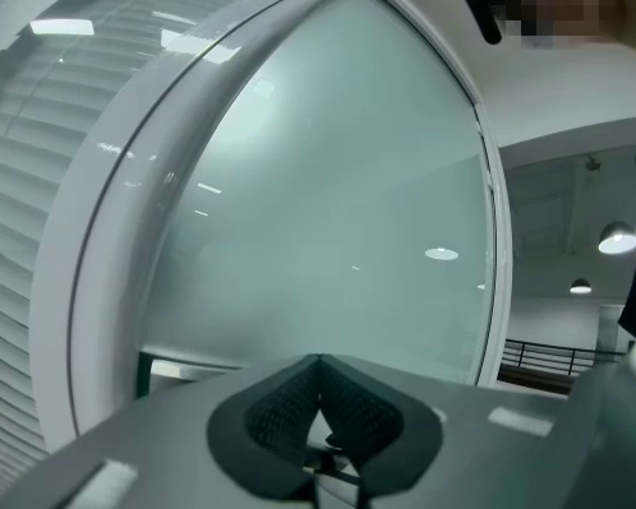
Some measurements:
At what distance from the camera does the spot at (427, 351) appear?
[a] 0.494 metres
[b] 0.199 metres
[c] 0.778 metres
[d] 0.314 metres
[d]

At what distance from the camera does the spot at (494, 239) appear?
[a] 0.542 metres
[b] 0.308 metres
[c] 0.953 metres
[a]

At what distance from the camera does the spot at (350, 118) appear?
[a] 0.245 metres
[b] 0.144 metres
[a]

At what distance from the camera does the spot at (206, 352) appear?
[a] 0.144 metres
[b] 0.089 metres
[a]

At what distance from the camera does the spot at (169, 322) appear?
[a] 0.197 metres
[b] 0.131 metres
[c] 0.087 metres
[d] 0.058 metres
[b]

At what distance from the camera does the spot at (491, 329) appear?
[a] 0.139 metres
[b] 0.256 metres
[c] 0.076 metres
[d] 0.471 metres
[d]

